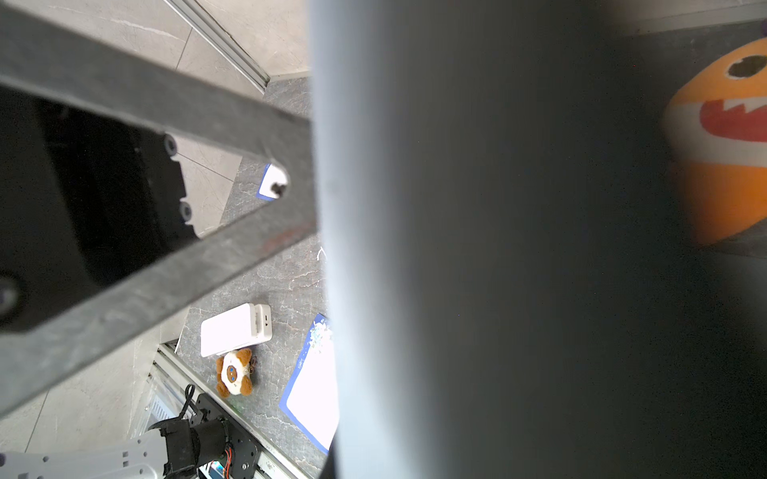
1. How wide is the plush at 233,365 from the gripper's point of view (centimetres)? Just the number.
6.6
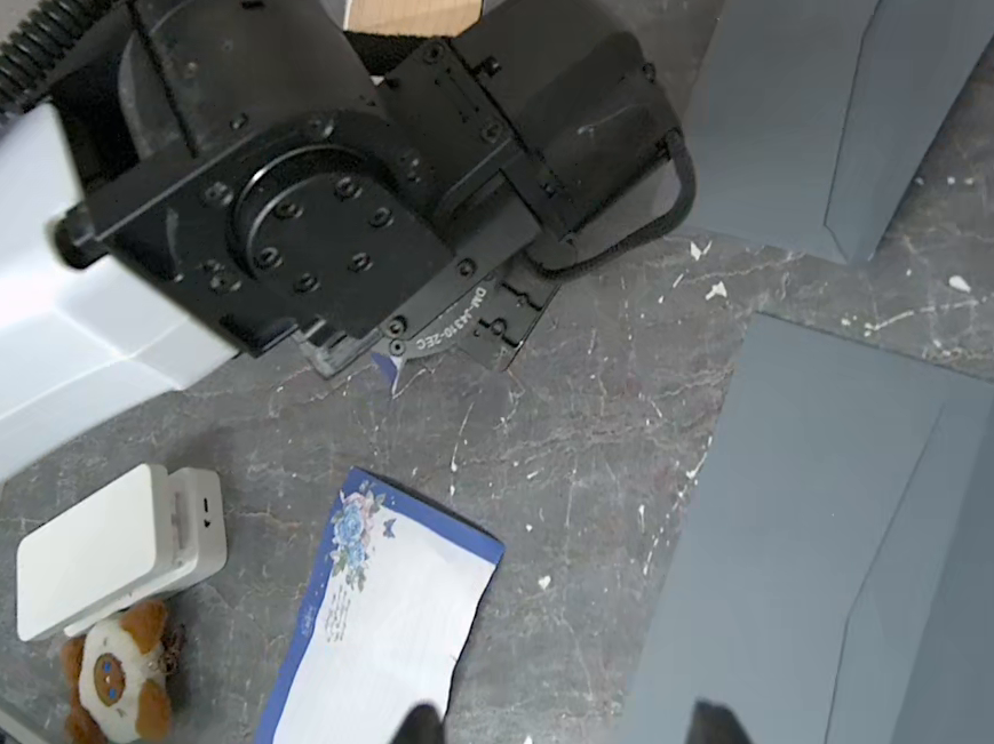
2. How wide is the small bear toy from the gripper's point of view (centimetres)? Just the number.
6.5
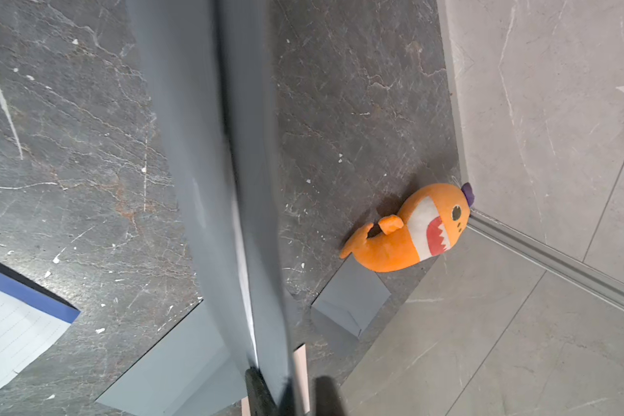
3. How wide is the small plush toy from the gripper's point of view (centimetres)? Just the number.
8.2
